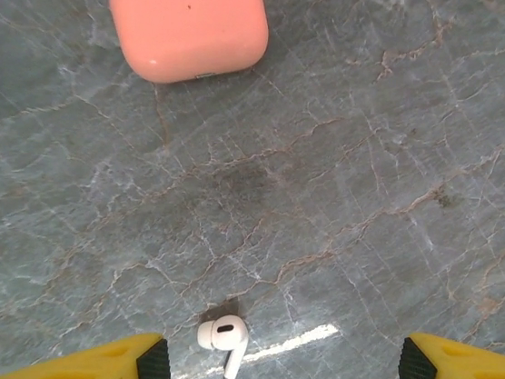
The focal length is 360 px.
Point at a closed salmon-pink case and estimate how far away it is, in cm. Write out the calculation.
Location: (190, 34)
Endpoints: (120, 41), (267, 41)
Size in the image = 267 − 120 = 147 px
Physical size ≈ 5.8 cm
Distance = focal length × physical size ÷ size in the image = 360 × 5.8 ÷ 147 = 14.2 cm
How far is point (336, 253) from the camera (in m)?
0.174
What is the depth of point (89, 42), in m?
0.150
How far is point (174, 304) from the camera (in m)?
0.165
